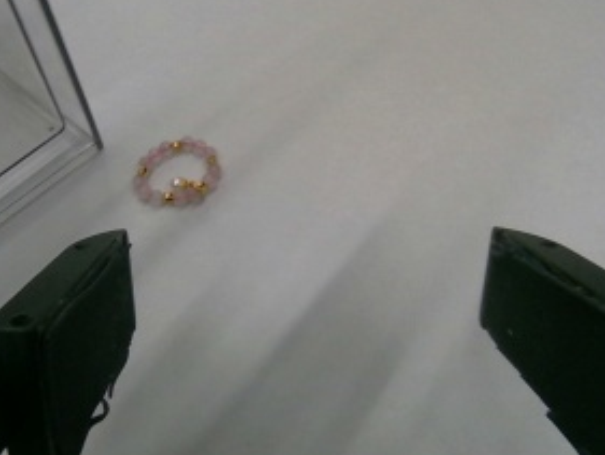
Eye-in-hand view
> whether the spot at column 158, row 149 is farther from the viewer than the spot at column 257, row 281
Write 1 for yes and 0 for no.
1
> Need depth of the spot at column 235, row 26 from the camera.
19.2 centimetres, roughly.
> Tell me if the spot at column 509, row 406 is nearer to the camera than 9 centimetres. Write 1 for yes and 0 for no.
0
> Can you tell how far the spot at column 455, row 305 is from the camera?
I'd say 13.7 centimetres.
> How far would I have to move to get from the spot at column 158, row 149 to the spot at column 455, row 305 in a straight line?
Around 10.6 centimetres.
> how far the spot at column 235, row 26 from the spot at column 509, row 406
~16.6 centimetres
